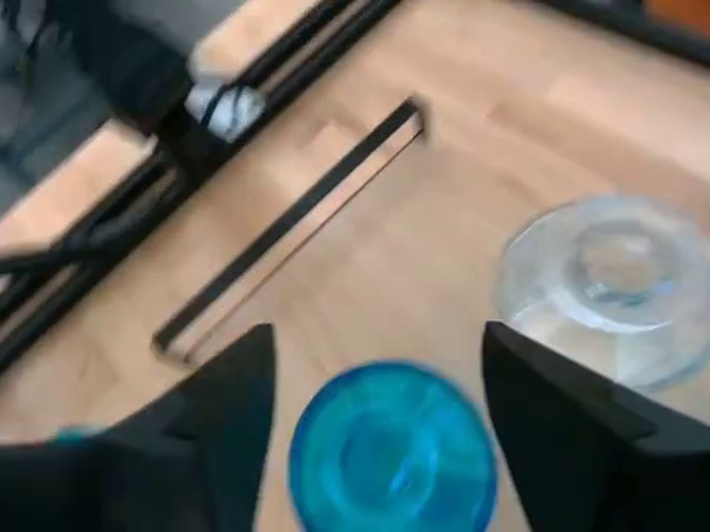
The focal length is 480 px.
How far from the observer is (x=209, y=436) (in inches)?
2.35

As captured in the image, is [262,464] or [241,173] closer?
[262,464]

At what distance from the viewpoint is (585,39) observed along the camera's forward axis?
0.486m

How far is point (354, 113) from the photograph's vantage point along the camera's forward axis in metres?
0.514

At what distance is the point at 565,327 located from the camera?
0.531ft

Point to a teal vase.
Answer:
(391, 449)

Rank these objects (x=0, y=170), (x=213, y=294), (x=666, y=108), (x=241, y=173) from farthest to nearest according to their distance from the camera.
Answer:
(x=0, y=170), (x=241, y=173), (x=666, y=108), (x=213, y=294)

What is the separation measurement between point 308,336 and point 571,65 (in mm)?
399

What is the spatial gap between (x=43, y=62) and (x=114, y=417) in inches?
69.59

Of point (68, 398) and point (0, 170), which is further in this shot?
point (0, 170)

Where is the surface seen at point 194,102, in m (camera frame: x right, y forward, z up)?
(-0.163, 0.479, 0.166)

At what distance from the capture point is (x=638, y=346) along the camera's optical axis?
0.152 m

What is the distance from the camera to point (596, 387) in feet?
0.231

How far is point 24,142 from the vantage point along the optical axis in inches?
59.56

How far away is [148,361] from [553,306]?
39.4 centimetres

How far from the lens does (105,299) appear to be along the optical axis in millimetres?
487

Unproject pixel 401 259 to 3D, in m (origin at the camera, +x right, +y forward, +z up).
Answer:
(0.026, 0.270, 0.004)

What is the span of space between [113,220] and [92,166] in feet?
0.344
